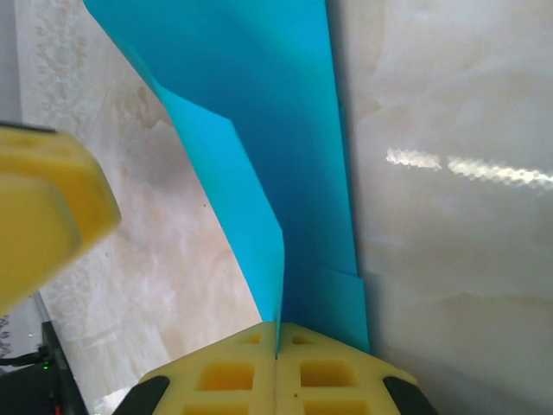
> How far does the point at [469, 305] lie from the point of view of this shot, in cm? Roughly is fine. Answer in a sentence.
The point at [469, 305] lies at roughly 6 centimeters from the camera.
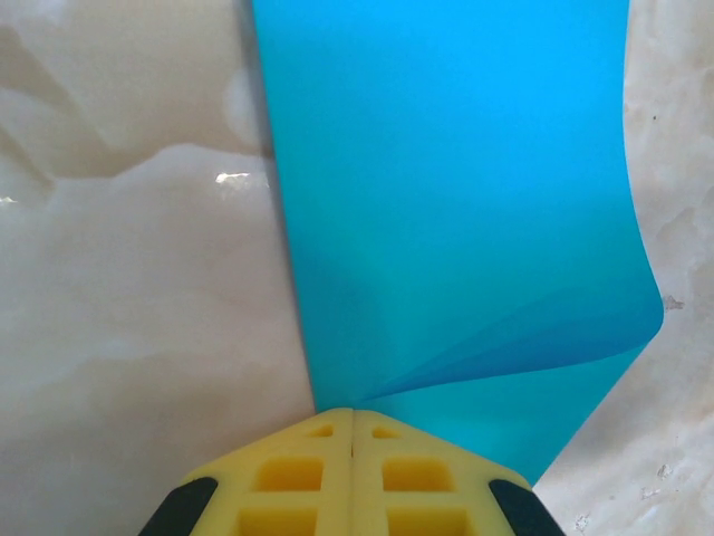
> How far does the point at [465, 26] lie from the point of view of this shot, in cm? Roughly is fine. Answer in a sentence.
The point at [465, 26] lies at roughly 8 centimeters from the camera.
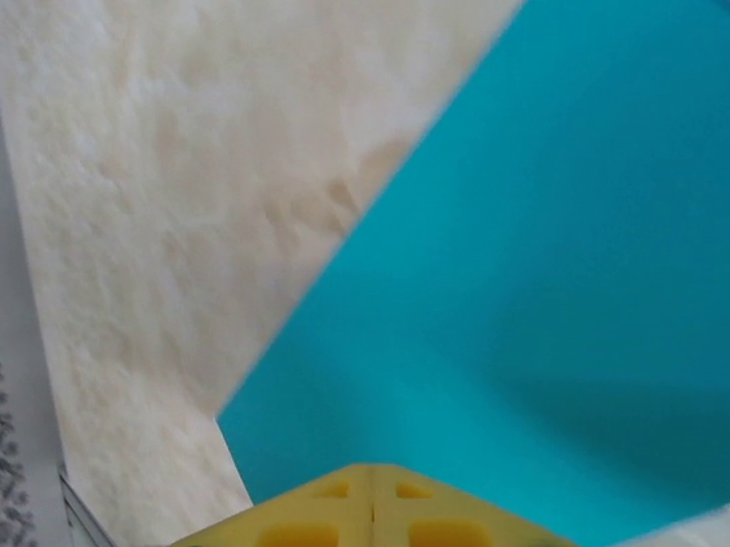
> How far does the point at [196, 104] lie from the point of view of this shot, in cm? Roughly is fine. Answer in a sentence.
The point at [196, 104] lies at roughly 21 centimeters from the camera.
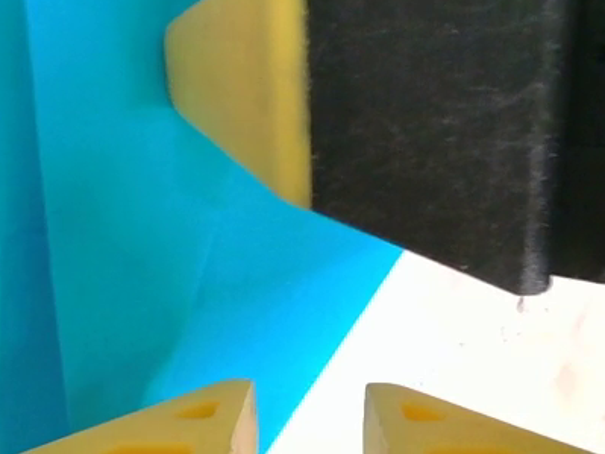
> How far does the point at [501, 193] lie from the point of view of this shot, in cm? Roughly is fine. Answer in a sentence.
The point at [501, 193] lies at roughly 7 centimeters from the camera.
